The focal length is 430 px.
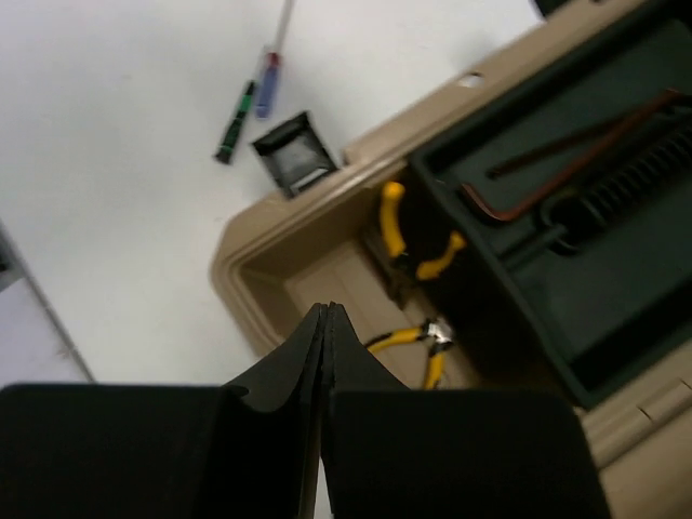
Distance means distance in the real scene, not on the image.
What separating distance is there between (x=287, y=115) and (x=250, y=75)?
6.4cm

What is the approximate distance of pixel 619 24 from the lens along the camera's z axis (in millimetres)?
297

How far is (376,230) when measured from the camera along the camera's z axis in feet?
1.455

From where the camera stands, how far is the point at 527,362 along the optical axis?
376 mm

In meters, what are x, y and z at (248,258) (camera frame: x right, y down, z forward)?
(-0.066, -0.005, 0.287)

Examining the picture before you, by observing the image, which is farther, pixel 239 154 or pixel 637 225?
pixel 239 154

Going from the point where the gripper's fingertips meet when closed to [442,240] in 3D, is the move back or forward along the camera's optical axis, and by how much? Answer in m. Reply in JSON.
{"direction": "forward", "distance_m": 0.175}

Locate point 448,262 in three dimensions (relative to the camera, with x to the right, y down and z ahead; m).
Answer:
(0.077, -0.003, 0.322)

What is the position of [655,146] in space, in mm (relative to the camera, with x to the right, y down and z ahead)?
(207, -80, 280)

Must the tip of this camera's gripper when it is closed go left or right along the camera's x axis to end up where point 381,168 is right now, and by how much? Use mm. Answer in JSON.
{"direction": "right", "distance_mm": 30}

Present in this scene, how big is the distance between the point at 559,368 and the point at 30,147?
0.571 metres

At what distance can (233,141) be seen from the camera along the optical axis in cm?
45.6

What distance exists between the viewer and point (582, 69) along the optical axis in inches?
12.41

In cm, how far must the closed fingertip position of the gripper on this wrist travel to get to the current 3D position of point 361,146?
16.9

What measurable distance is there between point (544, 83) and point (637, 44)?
0.112 metres

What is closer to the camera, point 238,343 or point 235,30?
point 238,343

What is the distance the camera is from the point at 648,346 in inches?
10.69

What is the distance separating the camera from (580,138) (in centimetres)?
32.7

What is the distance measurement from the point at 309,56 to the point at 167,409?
0.509 meters

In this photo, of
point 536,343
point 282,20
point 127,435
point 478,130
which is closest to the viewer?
point 127,435

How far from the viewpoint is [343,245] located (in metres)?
0.443

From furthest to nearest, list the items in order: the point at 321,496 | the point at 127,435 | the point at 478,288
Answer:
1. the point at 478,288
2. the point at 321,496
3. the point at 127,435

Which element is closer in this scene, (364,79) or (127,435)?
(127,435)

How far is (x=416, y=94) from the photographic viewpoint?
46.8 cm

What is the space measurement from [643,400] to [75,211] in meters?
0.546

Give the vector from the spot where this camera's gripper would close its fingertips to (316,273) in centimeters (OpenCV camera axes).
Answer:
(-2.5, -0.9, 29.5)

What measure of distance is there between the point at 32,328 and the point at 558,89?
1.815 feet
